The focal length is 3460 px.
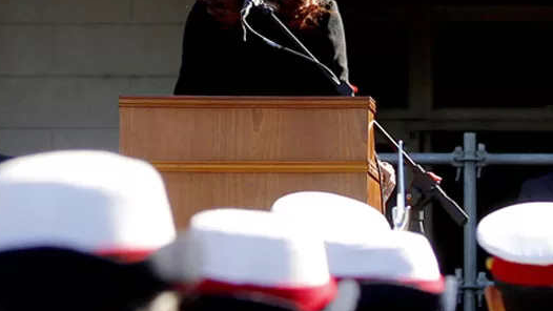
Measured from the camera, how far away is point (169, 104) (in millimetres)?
9889

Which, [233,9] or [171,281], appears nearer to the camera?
[171,281]

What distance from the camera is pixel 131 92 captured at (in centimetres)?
2218

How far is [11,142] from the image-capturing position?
2219 centimetres

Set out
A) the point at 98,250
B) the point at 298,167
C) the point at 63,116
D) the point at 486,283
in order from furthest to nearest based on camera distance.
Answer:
the point at 63,116, the point at 486,283, the point at 298,167, the point at 98,250

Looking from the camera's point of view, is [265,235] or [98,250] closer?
[98,250]

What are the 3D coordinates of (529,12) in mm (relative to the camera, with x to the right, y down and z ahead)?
(1816, -1031, 24838)

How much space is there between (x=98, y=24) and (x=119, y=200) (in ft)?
59.5

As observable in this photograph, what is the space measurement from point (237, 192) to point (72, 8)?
12932 mm

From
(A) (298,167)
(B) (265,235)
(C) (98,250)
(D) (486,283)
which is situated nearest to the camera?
(C) (98,250)

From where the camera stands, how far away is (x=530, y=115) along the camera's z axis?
24.4 meters

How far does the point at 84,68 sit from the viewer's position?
73.9 feet

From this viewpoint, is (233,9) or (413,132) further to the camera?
(413,132)

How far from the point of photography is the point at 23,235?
4.46 meters

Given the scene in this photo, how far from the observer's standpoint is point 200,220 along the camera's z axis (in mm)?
5496

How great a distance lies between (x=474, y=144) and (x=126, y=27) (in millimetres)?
6414

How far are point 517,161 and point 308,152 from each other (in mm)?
6707

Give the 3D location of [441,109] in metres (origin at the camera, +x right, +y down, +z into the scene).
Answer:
(1.17, -0.33, 24.63)

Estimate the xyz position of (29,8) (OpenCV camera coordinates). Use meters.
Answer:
(-1.62, -0.96, 22.65)

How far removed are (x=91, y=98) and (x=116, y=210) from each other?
18.0m

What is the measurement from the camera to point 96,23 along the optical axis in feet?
74.1

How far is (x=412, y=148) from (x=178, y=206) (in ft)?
48.0

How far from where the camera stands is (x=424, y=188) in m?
11.4
